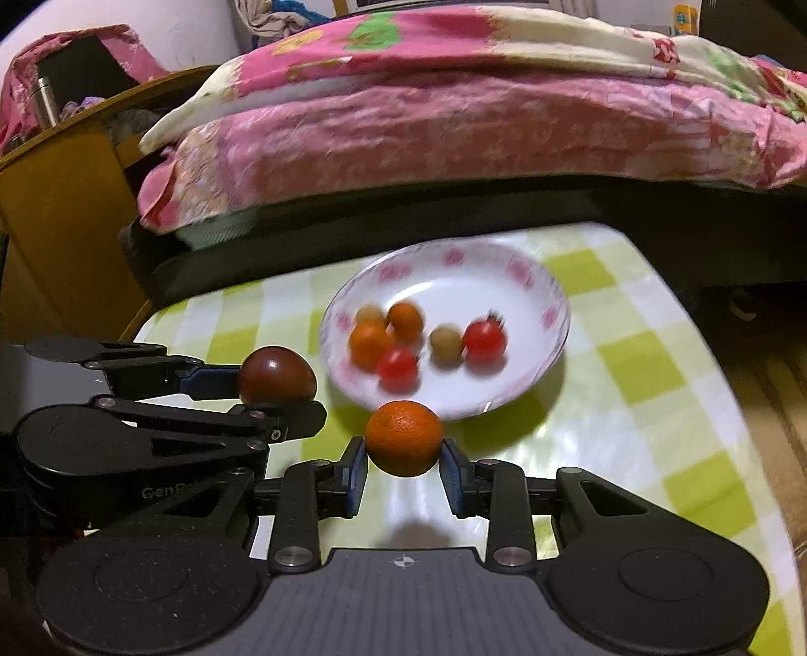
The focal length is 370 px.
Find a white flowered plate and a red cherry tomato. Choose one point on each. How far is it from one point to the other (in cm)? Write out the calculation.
White flowered plate: at (455, 281), depth ≈ 31.5 cm
Red cherry tomato: at (396, 370), depth ≈ 24.3 cm
Difference across the image ≈ 8.8 cm
Depth difference = 31.5 - 24.3 = 7.2 cm
Total distance = sqrt(difference across the image^2 + depth difference^2) = sqrt(8.8^2 + 7.2^2) = 11.4 cm
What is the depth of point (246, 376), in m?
0.18
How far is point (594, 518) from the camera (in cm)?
6.4
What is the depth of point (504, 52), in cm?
26.8
